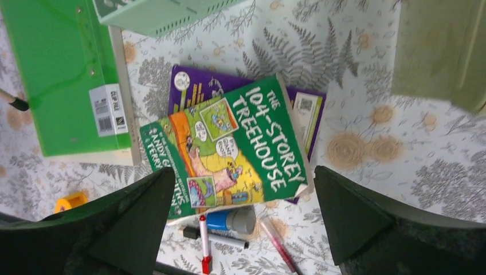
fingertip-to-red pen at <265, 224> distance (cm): 21.2
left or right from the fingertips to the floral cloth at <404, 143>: right
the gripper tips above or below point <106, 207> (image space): above
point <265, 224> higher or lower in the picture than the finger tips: lower
